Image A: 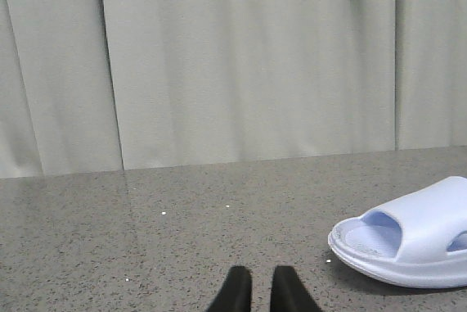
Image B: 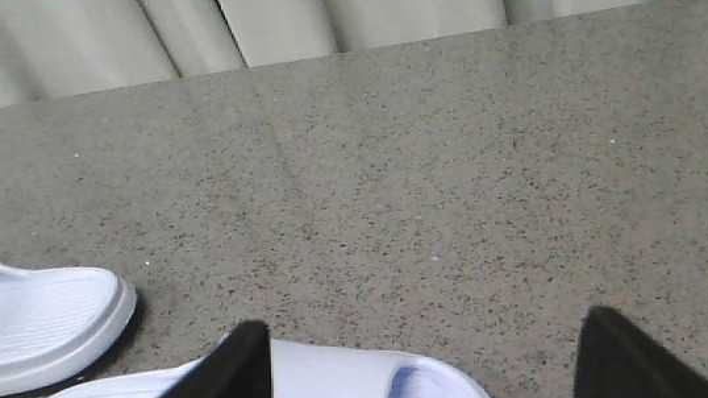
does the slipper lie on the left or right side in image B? left
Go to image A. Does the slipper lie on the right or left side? right
